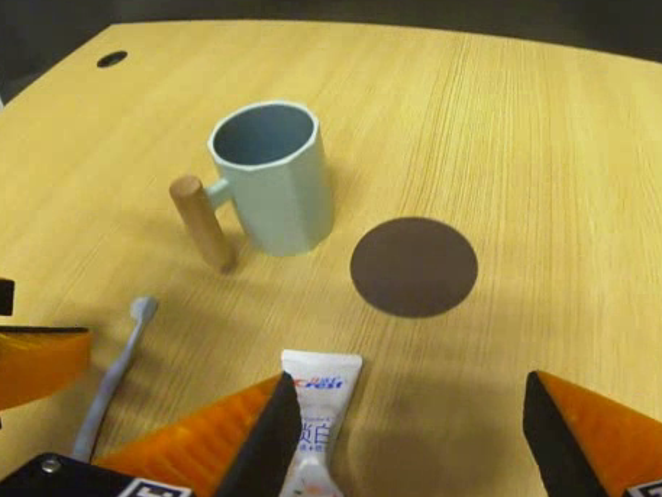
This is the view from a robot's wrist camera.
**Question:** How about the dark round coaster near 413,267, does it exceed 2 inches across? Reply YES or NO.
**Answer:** YES.

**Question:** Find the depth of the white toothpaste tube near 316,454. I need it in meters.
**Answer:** 0.211 meters.

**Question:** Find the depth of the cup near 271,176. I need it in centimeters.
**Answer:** 26.0 centimeters.

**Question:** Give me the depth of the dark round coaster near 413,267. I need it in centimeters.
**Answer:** 31.3 centimeters.

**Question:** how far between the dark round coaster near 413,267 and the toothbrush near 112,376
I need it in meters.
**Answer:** 0.217 meters.

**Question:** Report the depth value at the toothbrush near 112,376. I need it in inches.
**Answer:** 9.9 inches.

